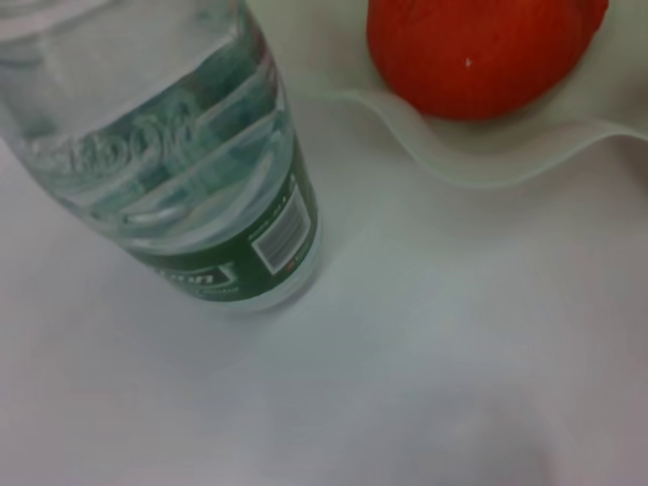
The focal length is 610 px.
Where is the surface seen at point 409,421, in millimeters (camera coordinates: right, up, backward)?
(27, -60, -210)

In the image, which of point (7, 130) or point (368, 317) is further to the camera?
point (368, 317)

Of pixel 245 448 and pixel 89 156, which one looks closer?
pixel 89 156

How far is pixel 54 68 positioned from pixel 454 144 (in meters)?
0.166

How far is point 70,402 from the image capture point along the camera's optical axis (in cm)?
22.3

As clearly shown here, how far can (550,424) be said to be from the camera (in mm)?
206

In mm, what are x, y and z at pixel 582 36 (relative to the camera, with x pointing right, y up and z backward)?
(87, 72, -214)

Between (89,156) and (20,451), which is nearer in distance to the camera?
(89,156)

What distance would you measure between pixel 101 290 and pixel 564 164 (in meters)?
0.183

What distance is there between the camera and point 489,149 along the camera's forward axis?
24.0cm

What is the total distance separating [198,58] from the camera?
115 millimetres

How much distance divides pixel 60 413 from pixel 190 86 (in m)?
0.156

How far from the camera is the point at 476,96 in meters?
0.207

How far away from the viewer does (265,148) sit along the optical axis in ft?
0.456

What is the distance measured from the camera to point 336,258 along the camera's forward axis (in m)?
0.231

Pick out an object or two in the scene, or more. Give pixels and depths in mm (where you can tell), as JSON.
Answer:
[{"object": "fruit plate", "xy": [506, 151]}, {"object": "bottle", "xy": [191, 171], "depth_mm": 126}, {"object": "orange", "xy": [476, 50], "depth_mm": 197}]

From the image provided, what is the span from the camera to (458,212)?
0.233 meters
